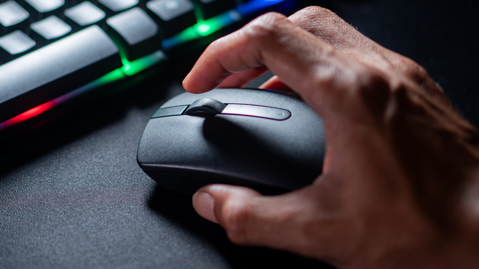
Side to side, the width of the keyboard key at (134, 33) is about 0.021 m.
The distance from the camera to the computer mouse at (233, 142) is 0.240 m.
The distance from the camera to the keyboard key at (134, 33) is 0.292 m.
